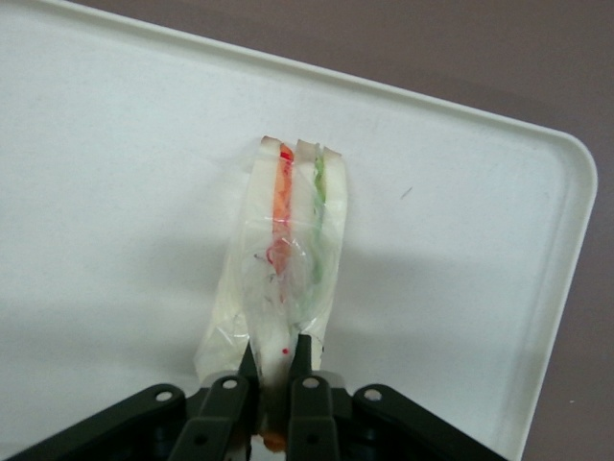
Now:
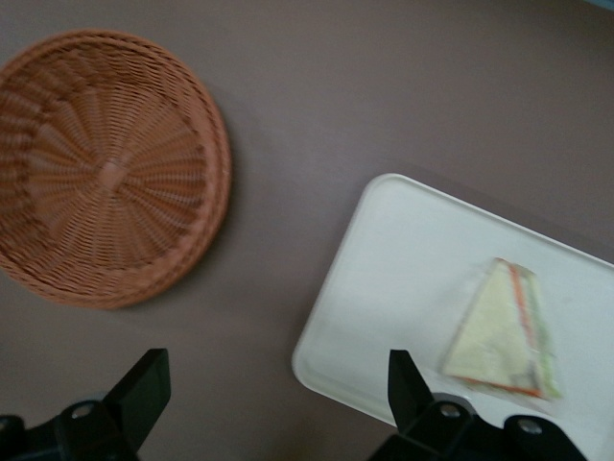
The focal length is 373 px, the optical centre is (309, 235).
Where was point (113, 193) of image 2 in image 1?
out of view
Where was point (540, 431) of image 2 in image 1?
on the gripper
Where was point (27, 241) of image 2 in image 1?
out of view
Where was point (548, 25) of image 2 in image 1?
out of view
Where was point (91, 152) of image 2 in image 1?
out of view
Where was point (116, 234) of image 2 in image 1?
out of view
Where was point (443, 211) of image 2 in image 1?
[135, 61]
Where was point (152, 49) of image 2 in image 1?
out of view
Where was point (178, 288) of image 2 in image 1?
out of view
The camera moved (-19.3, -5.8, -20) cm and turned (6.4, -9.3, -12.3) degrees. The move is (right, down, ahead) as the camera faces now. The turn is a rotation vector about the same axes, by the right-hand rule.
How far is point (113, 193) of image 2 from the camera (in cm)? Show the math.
Same point in image 1: out of view, so can't triangulate
Depth ~ 43.2 cm
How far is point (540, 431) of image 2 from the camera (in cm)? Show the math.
Same point in image 1: it moves with the camera, so can't triangulate
Depth ~ 9.2 cm
